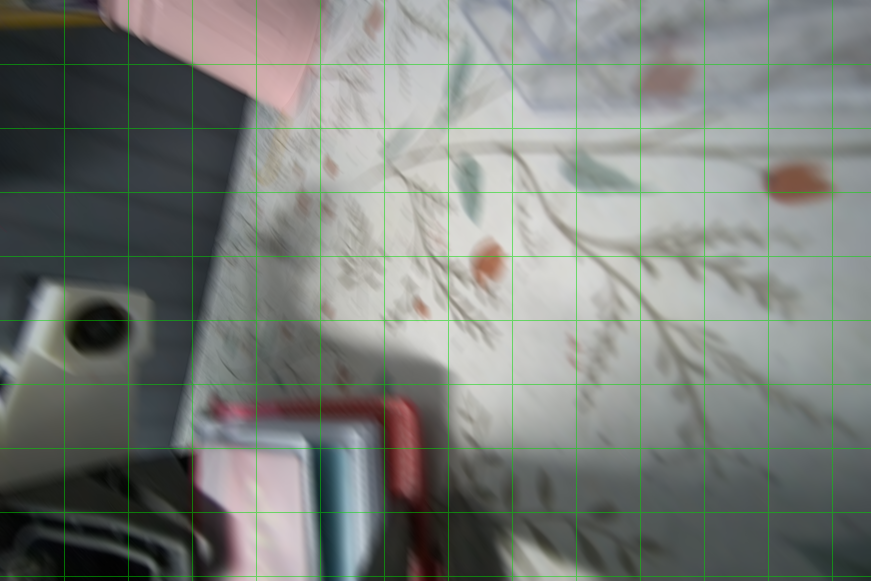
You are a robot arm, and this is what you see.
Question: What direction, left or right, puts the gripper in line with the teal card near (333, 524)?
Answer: Left

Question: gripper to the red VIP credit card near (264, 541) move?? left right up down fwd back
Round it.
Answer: Left: 5 centimeters, down: 1 centimeter, forward: 0 centimeters

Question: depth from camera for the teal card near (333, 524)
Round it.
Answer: 9 centimeters

